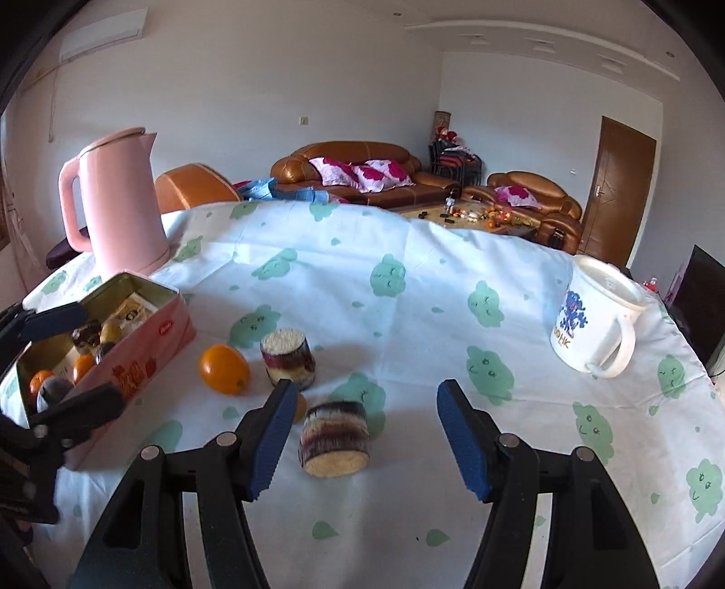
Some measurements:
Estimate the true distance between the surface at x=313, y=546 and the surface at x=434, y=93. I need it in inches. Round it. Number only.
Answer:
194
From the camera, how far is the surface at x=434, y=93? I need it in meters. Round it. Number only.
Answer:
3.30
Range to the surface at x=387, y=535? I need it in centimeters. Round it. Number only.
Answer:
12
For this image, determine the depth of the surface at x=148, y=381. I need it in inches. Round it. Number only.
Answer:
7
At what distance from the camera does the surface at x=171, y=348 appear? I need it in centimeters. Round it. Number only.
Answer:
20
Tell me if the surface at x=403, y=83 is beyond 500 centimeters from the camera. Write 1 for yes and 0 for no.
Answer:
0
